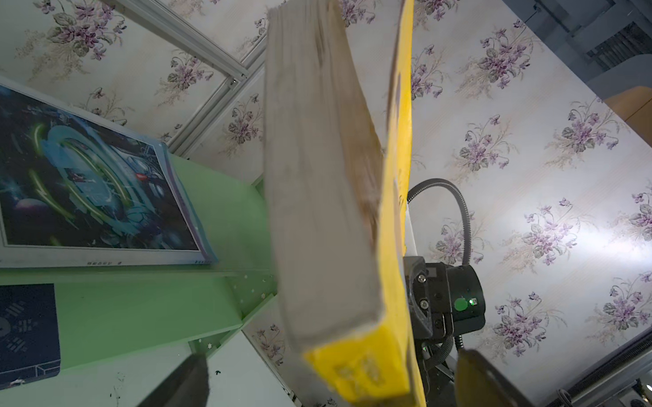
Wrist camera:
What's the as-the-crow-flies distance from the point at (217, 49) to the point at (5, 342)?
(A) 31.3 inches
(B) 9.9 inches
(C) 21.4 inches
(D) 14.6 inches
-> C
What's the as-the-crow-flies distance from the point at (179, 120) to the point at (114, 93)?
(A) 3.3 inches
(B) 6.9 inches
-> B
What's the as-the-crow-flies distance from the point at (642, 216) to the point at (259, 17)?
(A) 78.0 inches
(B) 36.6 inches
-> B
